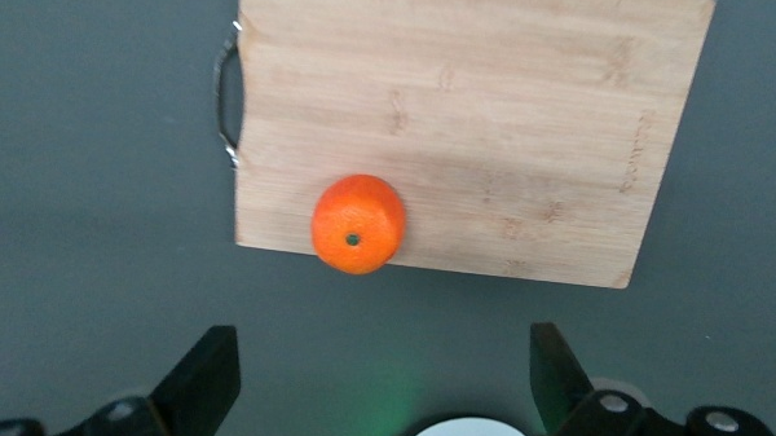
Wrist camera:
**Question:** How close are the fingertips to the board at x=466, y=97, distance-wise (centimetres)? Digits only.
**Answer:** 24.0

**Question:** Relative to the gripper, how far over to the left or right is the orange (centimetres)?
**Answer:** 3.1 left

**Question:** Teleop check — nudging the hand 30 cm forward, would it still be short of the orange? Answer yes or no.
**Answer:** no

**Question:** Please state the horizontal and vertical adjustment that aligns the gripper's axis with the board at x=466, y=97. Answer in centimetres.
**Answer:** 4.6 right / 9.5 up

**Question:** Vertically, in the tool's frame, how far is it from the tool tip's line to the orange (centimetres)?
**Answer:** 0.7 up

